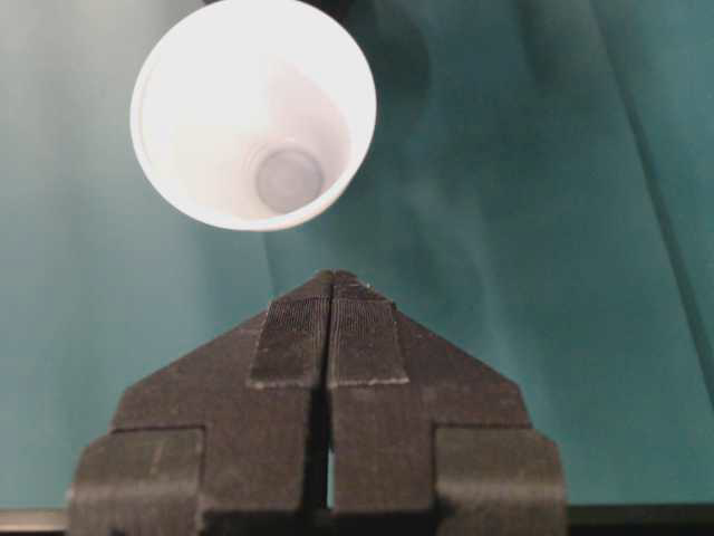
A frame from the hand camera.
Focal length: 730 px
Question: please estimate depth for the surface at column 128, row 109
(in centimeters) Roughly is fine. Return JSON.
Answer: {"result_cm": 31}

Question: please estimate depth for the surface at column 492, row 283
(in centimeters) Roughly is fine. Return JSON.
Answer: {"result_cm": 29}

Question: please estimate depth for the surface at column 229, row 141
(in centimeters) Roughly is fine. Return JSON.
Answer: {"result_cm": 27}

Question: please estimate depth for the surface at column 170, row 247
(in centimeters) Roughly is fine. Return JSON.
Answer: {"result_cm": 30}

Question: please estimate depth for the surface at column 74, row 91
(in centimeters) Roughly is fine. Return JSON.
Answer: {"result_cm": 32}

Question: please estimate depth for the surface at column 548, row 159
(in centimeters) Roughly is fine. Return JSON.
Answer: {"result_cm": 29}

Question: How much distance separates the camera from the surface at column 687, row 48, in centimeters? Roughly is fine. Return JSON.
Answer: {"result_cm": 30}

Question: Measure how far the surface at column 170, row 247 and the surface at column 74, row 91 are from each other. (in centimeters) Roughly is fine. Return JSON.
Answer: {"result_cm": 8}

